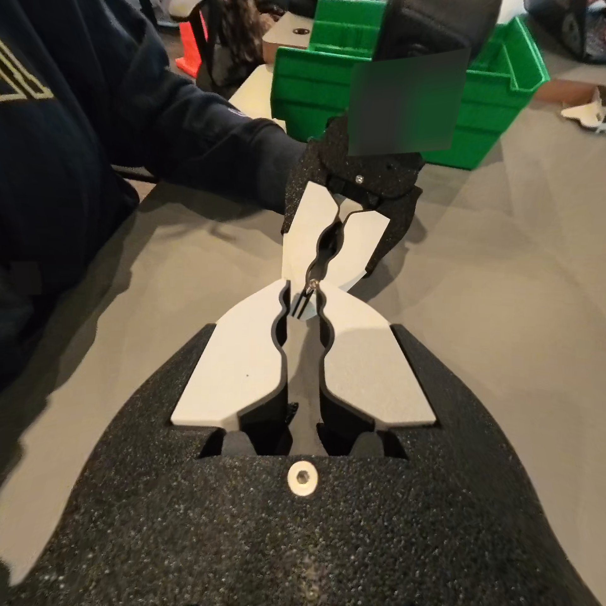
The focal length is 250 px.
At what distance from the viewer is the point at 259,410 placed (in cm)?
6.6

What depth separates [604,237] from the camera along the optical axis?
0.952 ft

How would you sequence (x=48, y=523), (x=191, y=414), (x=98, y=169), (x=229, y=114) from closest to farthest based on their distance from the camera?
(x=191, y=414), (x=48, y=523), (x=98, y=169), (x=229, y=114)

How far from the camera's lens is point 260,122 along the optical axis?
260mm

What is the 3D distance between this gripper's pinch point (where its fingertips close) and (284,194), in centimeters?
16.8

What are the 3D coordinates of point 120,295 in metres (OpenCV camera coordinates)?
(-0.174, -0.007, 0.243)

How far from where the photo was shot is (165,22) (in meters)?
2.337

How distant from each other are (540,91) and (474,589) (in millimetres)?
682

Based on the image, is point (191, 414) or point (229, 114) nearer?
point (191, 414)

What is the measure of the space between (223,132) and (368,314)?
0.271 meters

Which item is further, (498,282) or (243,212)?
(243,212)

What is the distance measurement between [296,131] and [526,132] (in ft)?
1.181

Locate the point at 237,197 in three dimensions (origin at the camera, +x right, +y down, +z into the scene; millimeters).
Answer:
(-80, -128, 309)

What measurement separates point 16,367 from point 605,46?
96.6cm

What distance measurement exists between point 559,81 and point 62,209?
28.08 inches

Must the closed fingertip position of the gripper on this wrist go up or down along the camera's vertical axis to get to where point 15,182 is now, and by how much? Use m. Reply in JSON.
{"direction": "up", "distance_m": 0.072}

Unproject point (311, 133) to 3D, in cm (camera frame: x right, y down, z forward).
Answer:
(1.2, -23.6, 35.4)

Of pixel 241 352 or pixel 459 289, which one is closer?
pixel 241 352

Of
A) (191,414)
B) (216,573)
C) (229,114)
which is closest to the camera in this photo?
(216,573)

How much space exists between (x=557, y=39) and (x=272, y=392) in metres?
0.860

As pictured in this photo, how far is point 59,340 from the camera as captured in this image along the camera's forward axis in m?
0.220

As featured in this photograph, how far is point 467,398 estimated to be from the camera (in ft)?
0.222

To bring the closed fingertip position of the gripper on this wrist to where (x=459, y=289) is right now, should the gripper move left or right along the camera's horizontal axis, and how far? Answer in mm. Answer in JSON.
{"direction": "right", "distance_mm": 156}

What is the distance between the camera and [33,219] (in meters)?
0.187

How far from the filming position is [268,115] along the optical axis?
409 millimetres

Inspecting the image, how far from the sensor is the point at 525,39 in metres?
0.305

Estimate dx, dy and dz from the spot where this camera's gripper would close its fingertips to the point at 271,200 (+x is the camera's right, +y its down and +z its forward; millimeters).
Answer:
(-35, -105, 143)
